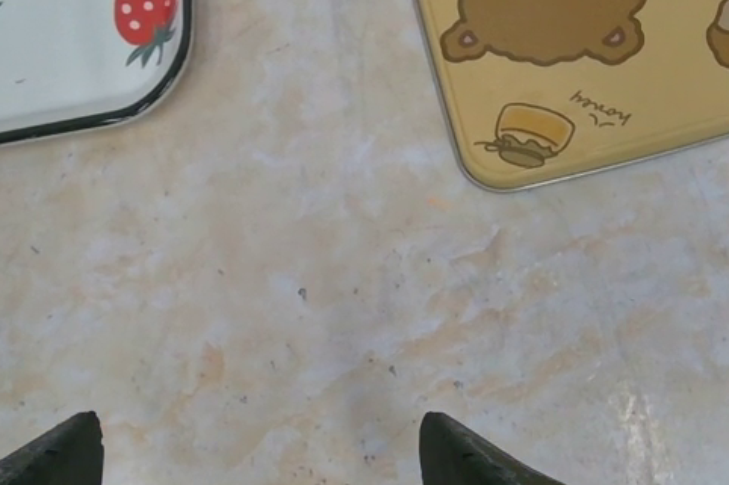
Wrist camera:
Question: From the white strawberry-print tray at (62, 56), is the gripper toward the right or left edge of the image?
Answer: right

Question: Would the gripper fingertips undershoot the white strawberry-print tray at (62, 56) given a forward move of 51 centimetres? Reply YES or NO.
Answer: NO

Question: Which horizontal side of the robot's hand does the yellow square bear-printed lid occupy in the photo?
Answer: right

